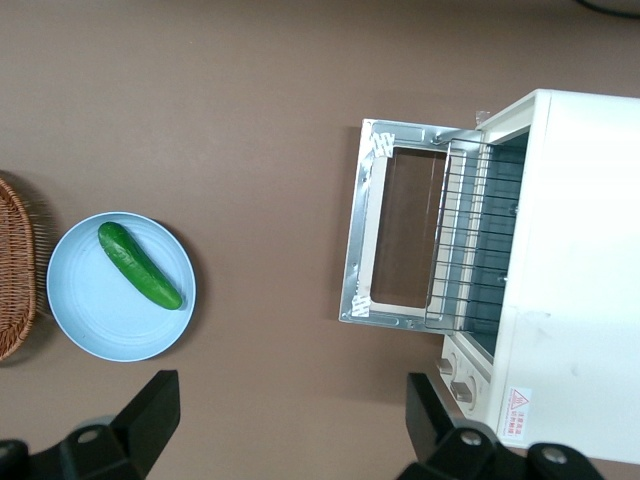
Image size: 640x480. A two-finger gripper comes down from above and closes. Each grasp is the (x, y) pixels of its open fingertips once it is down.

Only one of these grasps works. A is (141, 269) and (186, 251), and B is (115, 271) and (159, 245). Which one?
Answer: B

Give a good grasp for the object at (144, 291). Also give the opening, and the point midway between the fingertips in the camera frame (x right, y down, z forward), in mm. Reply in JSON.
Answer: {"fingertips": [[119, 276], [161, 249]], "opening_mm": 78, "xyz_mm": [-280, 34, 583]}

